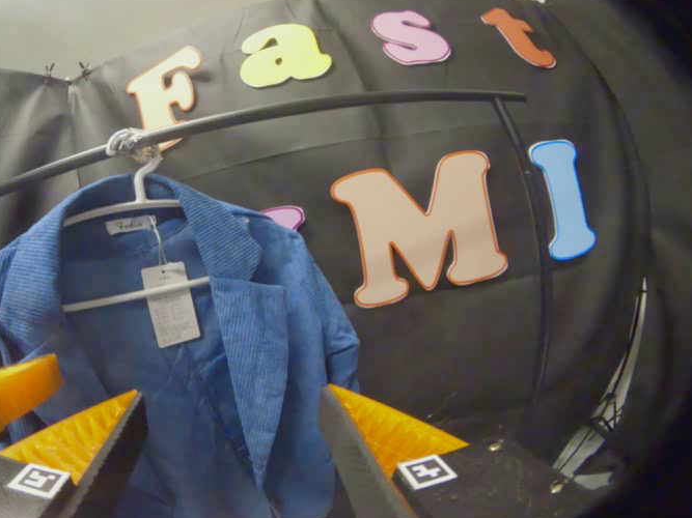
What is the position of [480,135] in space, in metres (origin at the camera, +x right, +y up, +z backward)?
(0.335, 0.306, -0.678)

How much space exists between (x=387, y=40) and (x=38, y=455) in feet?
3.309

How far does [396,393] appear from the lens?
2.328ft

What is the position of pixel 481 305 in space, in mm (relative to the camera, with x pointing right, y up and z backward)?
(312, -111, -697)

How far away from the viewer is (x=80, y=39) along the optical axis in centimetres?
73.4

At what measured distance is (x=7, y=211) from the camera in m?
0.453

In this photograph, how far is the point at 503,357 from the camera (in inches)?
27.54

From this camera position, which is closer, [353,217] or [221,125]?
[221,125]

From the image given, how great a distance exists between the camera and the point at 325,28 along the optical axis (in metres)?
0.714

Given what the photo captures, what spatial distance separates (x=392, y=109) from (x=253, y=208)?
16.31 inches

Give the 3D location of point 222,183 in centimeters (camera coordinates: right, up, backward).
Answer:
(-27.5, 19.9, -70.6)

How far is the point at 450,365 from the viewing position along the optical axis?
0.704 m

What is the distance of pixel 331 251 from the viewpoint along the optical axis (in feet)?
2.271

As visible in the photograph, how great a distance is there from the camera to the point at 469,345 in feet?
2.298

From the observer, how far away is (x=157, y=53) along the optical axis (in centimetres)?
72.4

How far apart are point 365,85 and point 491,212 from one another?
1.412 feet

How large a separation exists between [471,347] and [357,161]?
52.1 cm

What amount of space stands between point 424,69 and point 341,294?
0.656 m

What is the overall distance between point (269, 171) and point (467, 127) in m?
0.477

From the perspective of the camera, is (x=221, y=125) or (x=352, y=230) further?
(x=352, y=230)

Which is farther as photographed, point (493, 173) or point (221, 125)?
point (493, 173)
